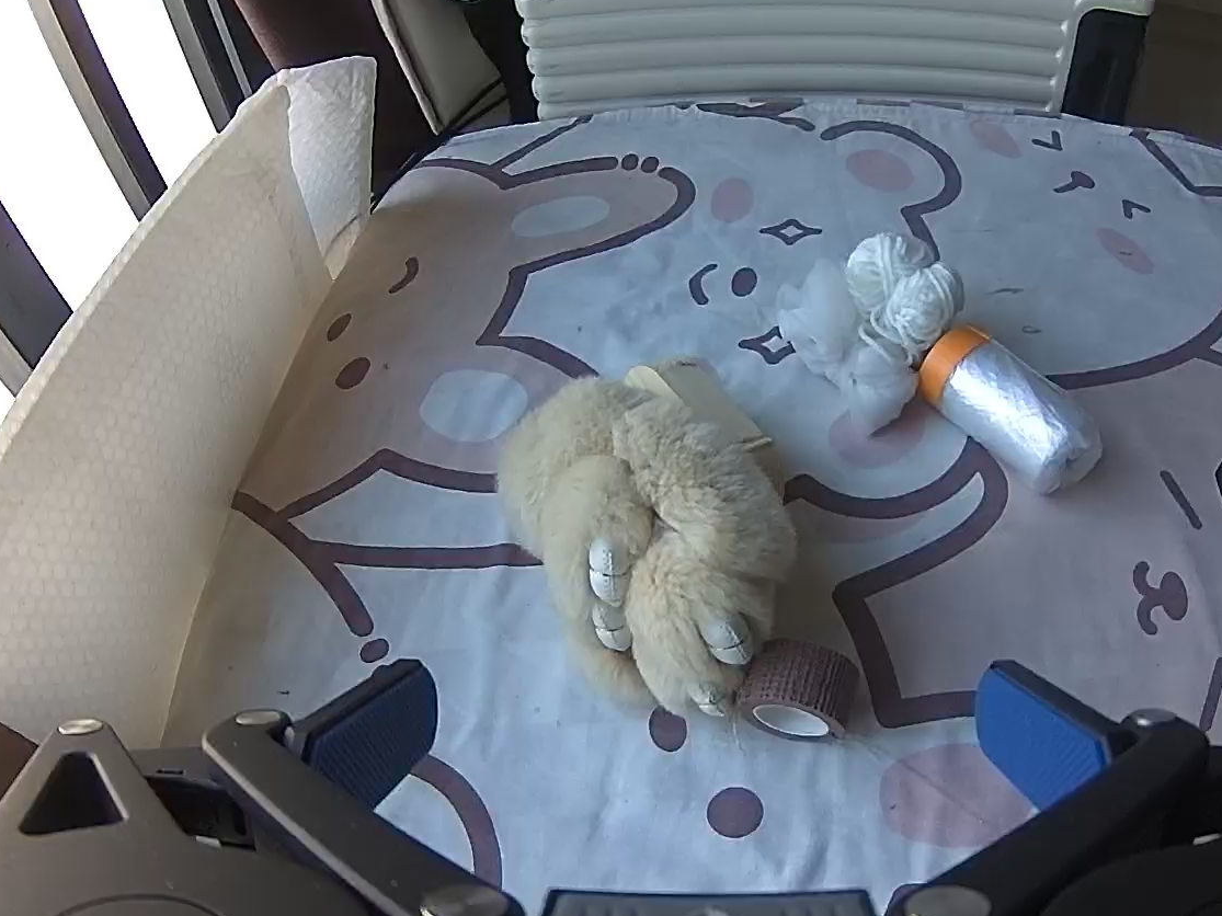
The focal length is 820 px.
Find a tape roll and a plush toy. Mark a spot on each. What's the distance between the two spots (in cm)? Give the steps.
Tape roll: pixel (796, 694), depth ~ 28.1 cm
Plush toy: pixel (650, 511), depth ~ 28.9 cm
Difference across the image ~ 8.3 cm
Depth difference = 28.9 - 28.1 = 0.8 cm
Straight-line distance = sqrt(difference across the image**2 + depth difference**2) = sqrt(8.3**2 + 0.8**2) = 8.3 cm
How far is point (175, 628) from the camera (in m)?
0.360
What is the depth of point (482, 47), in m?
0.588
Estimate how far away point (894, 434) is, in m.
0.394
